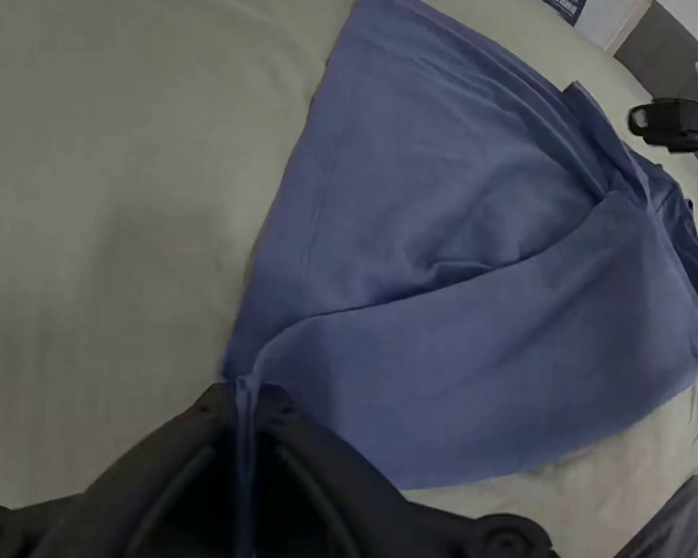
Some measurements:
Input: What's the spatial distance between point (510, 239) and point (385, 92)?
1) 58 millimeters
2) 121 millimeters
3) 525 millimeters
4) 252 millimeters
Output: 2
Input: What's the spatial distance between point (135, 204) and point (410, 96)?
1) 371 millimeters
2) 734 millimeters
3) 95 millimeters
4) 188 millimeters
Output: 4
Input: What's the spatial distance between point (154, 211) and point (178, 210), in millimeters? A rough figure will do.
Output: 10 millimeters
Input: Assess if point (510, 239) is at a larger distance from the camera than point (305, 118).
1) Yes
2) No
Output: 1
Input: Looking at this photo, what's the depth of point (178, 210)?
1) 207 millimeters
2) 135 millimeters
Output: 2
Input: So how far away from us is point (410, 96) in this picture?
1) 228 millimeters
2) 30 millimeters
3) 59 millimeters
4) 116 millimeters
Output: 1
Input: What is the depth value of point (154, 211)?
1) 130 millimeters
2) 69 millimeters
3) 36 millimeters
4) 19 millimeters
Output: 1
